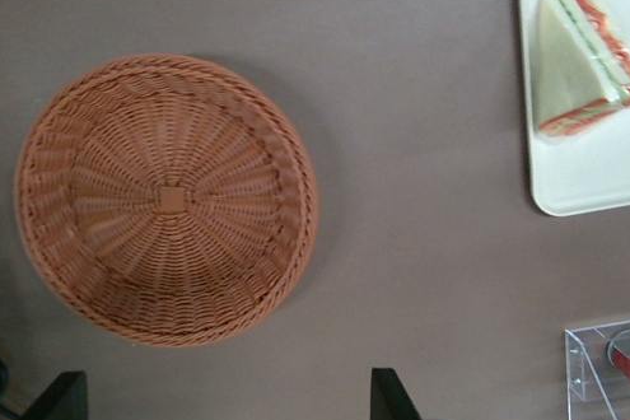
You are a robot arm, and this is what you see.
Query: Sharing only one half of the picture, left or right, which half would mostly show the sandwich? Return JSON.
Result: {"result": "right"}
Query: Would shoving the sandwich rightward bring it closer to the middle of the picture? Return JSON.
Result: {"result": "no"}
